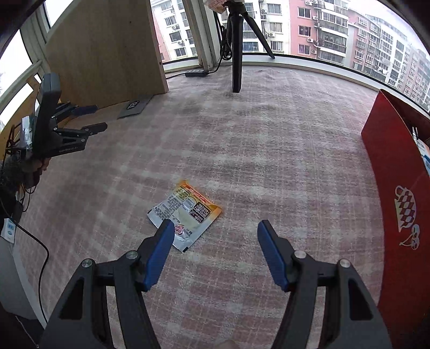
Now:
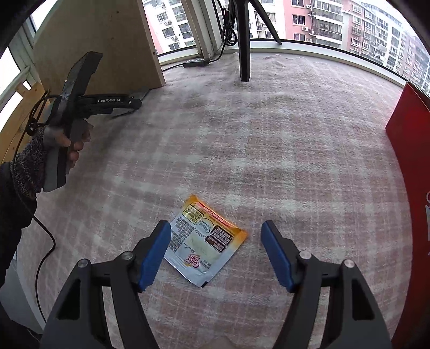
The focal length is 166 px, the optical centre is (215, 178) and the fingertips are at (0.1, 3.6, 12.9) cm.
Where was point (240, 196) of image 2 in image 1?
[219, 182]
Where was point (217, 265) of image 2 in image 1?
[196, 233]
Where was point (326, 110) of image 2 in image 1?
[303, 118]
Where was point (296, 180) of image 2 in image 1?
[266, 172]
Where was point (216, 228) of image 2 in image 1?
[197, 204]
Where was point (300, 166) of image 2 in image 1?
[270, 161]
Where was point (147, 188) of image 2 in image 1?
[147, 174]
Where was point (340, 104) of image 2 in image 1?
[318, 112]
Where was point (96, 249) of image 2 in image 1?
[98, 223]
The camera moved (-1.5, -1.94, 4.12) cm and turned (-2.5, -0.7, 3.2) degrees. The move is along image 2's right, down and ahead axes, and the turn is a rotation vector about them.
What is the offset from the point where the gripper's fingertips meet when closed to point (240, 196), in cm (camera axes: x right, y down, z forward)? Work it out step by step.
Match in image 1: (219, 182)
Lens distortion: small
Without the rotation = (219, 182) rotated by (2.5, 0.7, -3.2) degrees = (221, 174)
Shift in y = 174 - 196 = -22 px
Pixels from centre = 174 - 178 = -4 px
Depth = (focal length * move down - pixels from centre * move ahead) / shift = (166 * (-1.94) - (-4) * 4.12) / (-22) = (-322.04 - (-16.48)) / (-22) = -305.56 / (-22) = 13.9 cm
Right of the camera = (x - centre x) * depth / focal length = (240 - 215) * 13.9 / 166 = 2.1 cm
Down from the camera = (y - centre y) * depth / focal length = (196 - 178) * 13.9 / 166 = 1.5 cm
From the fingertips = (right, down, depth) - fingertips = (2.1, 1.5, 13.9) - (0.1, 3.6, 12.9) = (2.0, -2.1, 1.0) cm
Is that point where the fingertips would close? no
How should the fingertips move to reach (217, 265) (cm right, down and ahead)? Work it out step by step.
Match in image 1: (196, 233)
Lens distortion: too large to triangulate
Depth by eye ~ 11.4 cm
Right of the camera ~ 0.1 cm
Down from the camera ~ 6.6 cm
From the fingertips = (right, down, depth) - fingertips = (0.1, 6.6, 11.4) - (0.1, 3.6, 12.9) = (0.0, 3.0, -1.5) cm
Is that point where the fingertips would close? no
